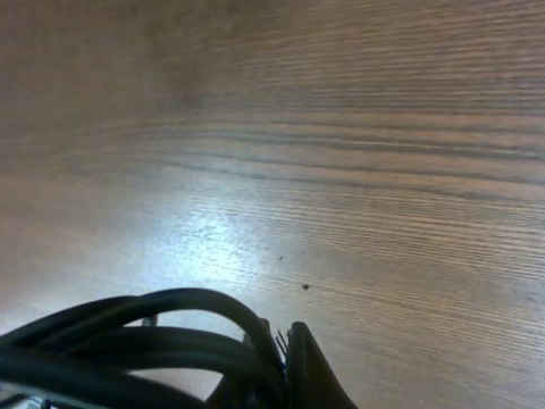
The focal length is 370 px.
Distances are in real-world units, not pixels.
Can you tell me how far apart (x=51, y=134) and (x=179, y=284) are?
15.6 cm

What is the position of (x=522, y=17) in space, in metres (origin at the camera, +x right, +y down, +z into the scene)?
(0.091, -0.068, 0.129)

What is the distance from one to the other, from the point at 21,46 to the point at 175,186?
15.6cm

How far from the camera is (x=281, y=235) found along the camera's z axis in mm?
224

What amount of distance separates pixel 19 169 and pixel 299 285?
28.1 centimetres

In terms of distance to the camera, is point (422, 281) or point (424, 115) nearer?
point (424, 115)

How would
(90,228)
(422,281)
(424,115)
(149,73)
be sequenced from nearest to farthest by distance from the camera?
(424,115), (422,281), (149,73), (90,228)

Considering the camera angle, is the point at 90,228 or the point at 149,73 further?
the point at 90,228

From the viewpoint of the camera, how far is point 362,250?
20.0 cm

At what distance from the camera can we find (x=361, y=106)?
0.556ft

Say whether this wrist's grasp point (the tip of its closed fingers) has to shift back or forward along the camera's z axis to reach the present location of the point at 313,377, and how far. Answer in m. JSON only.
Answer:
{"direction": "back", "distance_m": 0.031}

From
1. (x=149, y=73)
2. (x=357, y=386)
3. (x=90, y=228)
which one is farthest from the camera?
(x=90, y=228)

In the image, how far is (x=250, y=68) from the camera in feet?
0.621

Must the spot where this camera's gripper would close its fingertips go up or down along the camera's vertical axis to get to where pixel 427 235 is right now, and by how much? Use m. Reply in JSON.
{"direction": "up", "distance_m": 0.019}

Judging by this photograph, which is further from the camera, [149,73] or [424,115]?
[149,73]

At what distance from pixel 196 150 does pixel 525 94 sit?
6.71 inches

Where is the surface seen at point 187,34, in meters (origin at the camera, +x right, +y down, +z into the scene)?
(-0.045, -0.091, 0.199)

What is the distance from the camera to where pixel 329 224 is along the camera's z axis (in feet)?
0.668

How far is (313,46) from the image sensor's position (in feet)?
0.555

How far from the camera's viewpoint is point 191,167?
23.7 centimetres

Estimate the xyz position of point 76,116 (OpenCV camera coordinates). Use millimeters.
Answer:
(-142, -64, 271)

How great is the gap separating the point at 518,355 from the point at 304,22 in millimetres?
194

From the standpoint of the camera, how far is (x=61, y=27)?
24.2 cm

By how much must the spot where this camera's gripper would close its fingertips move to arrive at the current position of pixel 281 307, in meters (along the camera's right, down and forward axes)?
(0.003, 0.035, 0.154)

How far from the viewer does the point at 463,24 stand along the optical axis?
0.453ft

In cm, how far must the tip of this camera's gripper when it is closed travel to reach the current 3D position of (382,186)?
10.8

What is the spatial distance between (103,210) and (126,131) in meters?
0.083
